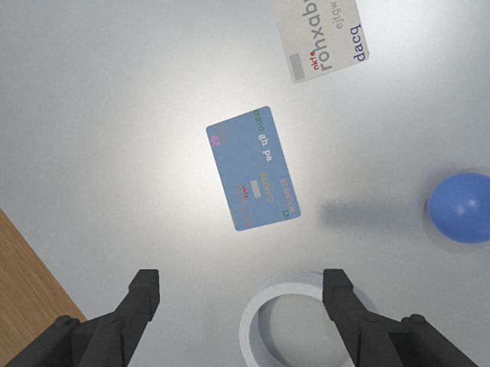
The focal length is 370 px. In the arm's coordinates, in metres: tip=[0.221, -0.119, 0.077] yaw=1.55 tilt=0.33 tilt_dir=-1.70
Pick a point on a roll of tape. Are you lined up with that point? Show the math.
Roll of tape: at (267, 291)
Spot straight below the gripper: (293, 223)
Offset right in the image ≈ -0.012 m
Offset up in the image ≈ -0.046 m
Image right, in the arm's axes = (cos(yaw), sin(yaw)) = (cos(1.55), sin(1.55)) = (0.021, 1.000)
Image up, in the arm's axes = (-sin(yaw), cos(yaw)) = (-1.000, 0.021)
Move = offset right * image right + offset up * image up = -0.012 * (0.021, 1.000) + (-0.046) * (-1.000, 0.021) = (0.046, -0.013) m
New position = tip + move = (0.221, -0.119) + (0.046, -0.013) = (0.267, -0.132) m
Distance to move = sqrt(0.046^2 + (-0.013)^2) = 0.048 m
Lined up (within 0.02 m)? 0.048 >= 0.02, so no
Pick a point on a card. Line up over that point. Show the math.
Card: at (253, 170)
Spot straight below the gripper: (293, 223)
Offset right in the image ≈ -0.031 m
Offset up in the image ≈ 0.039 m
Image right, in the arm's axes = (cos(yaw), sin(yaw)) = (cos(1.55), sin(1.55)) = (0.021, 1.000)
Image up, in the arm's axes = (-sin(yaw), cos(yaw)) = (-1.000, 0.021)
Move = offset right * image right + offset up * image up = -0.031 * (0.021, 1.000) + 0.039 * (-1.000, 0.021) = (-0.040, -0.030) m
New position = tip + move = (0.221, -0.119) + (-0.040, -0.030) = (0.181, -0.149) m
Distance to move = sqrt((-0.040)^2 + (-0.030)^2) = 0.050 m
Already lined up (within 0.02 m)? 0.050 >= 0.02, so no
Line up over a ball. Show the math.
Ball: at (462, 207)
Spot straight below the gripper: (293, 223)
Offset right in the image ≈ 0.101 m
Offset up in the image ≈ 0.027 m
Image right, in the arm's axes = (cos(yaw), sin(yaw)) = (cos(1.55), sin(1.55)) = (0.021, 1.000)
Image up, in the arm's axes = (-sin(yaw), cos(yaw)) = (-1.000, 0.021)
Move = offset right * image right + offset up * image up = 0.101 * (0.021, 1.000) + 0.027 * (-1.000, 0.021) = (-0.025, 0.102) m
New position = tip + move = (0.221, -0.119) + (-0.025, 0.102) = (0.196, -0.017) m
Distance to move = sqrt((-0.025)^2 + 0.102^2) = 0.105 m
Already lined up (within 0.02 m)? 0.105 >= 0.02, so no
